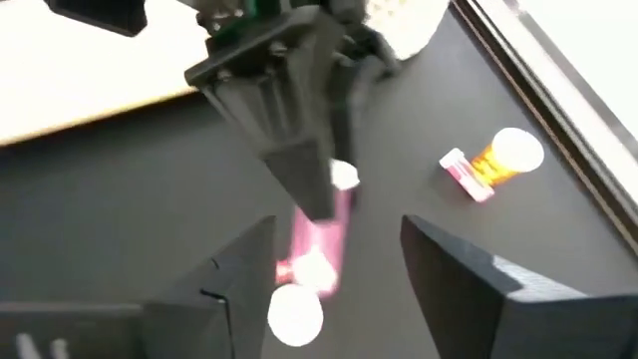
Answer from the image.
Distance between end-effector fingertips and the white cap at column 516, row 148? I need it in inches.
Approx. 12.1 inches

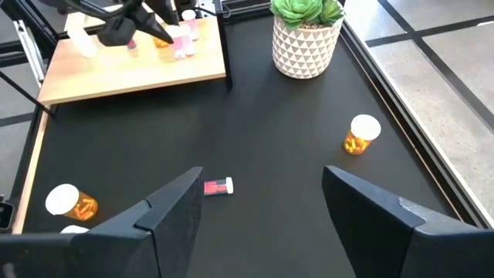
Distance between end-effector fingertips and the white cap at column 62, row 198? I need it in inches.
Approx. 15.6 inches

